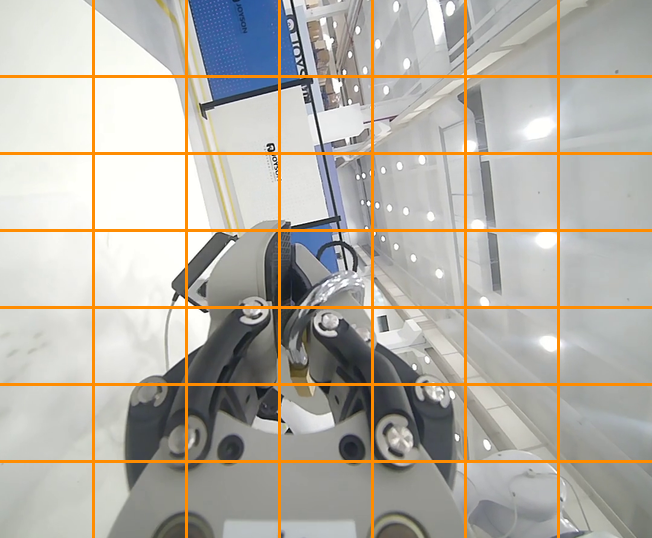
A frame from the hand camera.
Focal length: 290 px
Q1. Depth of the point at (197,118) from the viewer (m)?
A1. The point at (197,118) is at a depth of 2.63 meters.

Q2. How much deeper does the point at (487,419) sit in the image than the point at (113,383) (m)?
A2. The point at (487,419) is more remote from the camera than the point at (113,383) by 4.95 meters.

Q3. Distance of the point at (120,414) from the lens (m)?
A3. Seen from the camera, the point at (120,414) lies at a depth of 0.28 meters.

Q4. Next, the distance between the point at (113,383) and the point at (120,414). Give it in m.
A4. Going straight from the point at (113,383) to the point at (120,414) covers 0.03 meters.

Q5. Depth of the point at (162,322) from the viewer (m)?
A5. The point at (162,322) is at a depth of 0.39 meters.

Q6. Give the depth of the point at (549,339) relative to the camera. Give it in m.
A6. The point at (549,339) is at a depth of 4.50 meters.

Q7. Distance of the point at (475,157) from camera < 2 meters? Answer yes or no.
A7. no

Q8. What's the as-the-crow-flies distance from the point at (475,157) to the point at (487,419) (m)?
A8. The segment joining the point at (475,157) and the point at (487,419) has a length of 4.54 meters.

